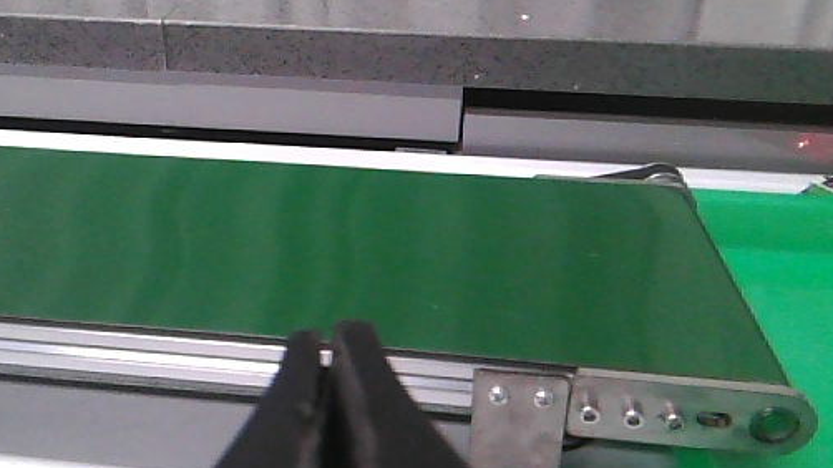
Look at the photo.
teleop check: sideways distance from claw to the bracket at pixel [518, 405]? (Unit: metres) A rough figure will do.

Should be 0.07 metres to the right.

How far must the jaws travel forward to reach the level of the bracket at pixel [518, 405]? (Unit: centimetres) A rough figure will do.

It's 15 centimetres.

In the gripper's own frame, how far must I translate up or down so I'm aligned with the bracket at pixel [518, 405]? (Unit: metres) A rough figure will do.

The gripper should go 0.12 metres down.

